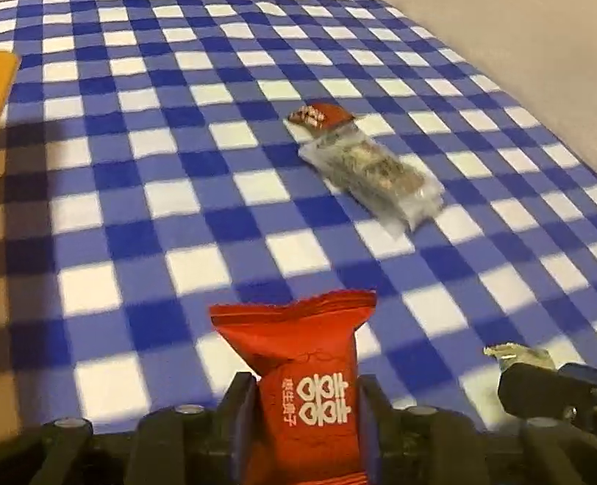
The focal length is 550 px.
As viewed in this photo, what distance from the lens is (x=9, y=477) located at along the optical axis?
0.07 m

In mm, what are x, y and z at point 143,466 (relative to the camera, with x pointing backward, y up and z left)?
(-78, -35, 24)

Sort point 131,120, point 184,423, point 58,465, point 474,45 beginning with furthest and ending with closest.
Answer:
point 474,45 → point 131,120 → point 184,423 → point 58,465

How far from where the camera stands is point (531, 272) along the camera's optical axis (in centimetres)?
31.9

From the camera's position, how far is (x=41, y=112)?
345 millimetres

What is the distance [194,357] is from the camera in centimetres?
23.3

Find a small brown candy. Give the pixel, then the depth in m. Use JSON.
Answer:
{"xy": [319, 117], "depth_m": 0.359}

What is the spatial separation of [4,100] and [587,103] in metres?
0.45

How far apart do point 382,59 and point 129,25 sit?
0.24m

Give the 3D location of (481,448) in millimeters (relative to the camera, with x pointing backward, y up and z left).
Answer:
(-84, -35, -31)

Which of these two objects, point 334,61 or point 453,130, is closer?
point 453,130

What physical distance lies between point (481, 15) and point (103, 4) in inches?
15.26

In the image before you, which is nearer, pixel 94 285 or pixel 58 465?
pixel 58 465

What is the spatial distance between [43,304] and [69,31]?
31.2 cm

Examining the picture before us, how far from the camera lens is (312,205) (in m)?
0.33

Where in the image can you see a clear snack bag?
(370,174)

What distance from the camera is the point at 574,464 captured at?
3.18 inches

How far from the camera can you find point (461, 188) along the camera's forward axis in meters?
0.37

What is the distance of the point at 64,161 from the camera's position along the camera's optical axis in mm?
313

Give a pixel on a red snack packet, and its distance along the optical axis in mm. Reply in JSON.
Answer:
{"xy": [301, 398], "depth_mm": 138}
